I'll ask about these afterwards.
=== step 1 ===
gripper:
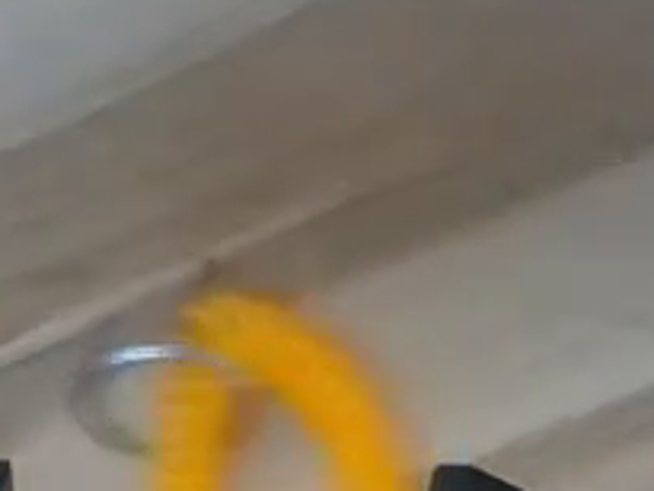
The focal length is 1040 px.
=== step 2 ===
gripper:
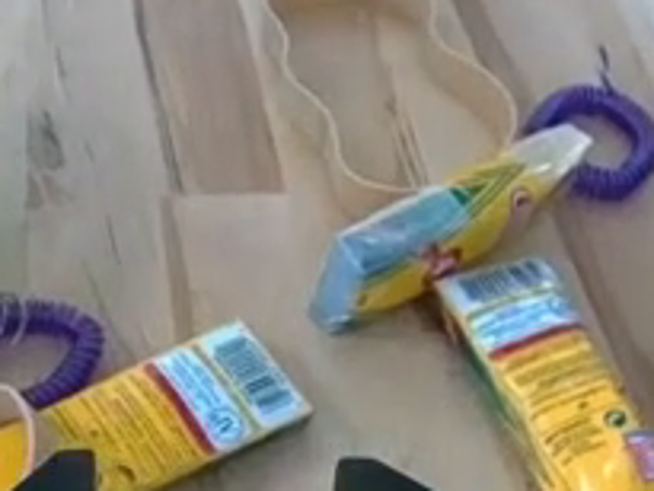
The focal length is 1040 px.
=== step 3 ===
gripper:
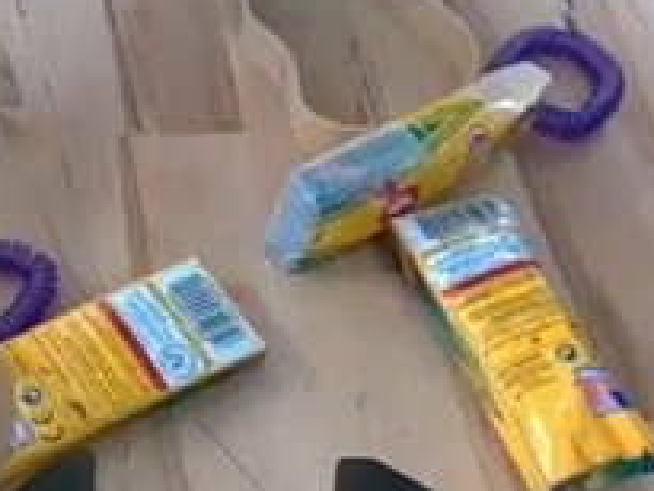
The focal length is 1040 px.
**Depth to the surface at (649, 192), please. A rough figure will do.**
around 37 cm

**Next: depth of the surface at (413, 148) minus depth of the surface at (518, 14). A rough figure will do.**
around -11 cm

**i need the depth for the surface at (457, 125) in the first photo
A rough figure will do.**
around 14 cm

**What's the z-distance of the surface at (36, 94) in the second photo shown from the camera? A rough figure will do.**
around 38 cm

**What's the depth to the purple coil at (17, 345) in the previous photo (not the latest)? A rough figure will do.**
around 30 cm

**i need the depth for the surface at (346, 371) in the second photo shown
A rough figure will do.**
around 31 cm

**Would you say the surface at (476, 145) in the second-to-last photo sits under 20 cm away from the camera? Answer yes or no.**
no

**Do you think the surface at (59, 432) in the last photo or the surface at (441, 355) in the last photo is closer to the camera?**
the surface at (59, 432) in the last photo

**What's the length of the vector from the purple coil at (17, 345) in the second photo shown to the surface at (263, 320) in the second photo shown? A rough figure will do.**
around 8 cm

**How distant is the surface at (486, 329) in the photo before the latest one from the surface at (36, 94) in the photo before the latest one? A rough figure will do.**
around 19 cm

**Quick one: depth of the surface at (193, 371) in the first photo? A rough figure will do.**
around 15 cm

